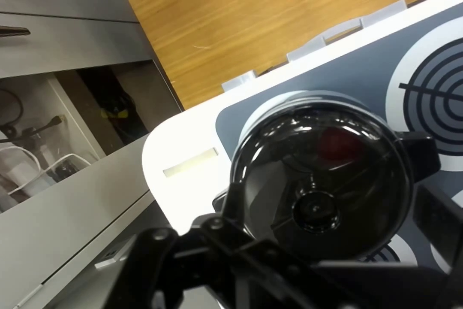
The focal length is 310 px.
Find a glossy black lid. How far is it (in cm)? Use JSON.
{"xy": [321, 170], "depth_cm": 19.9}
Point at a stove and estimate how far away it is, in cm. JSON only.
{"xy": [449, 77], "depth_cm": 23.5}
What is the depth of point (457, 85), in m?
0.237
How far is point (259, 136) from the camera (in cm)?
20.6
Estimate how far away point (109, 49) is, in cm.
81.1
